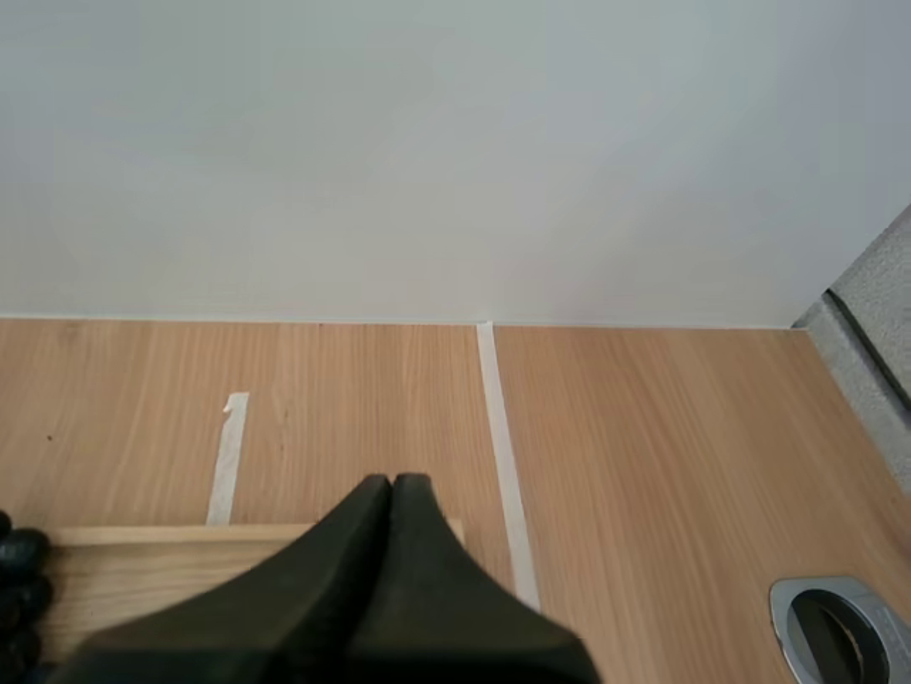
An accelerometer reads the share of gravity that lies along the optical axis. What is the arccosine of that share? about 38 degrees
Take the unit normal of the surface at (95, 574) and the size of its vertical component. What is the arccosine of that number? about 3 degrees
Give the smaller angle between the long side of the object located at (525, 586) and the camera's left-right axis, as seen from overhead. about 85 degrees
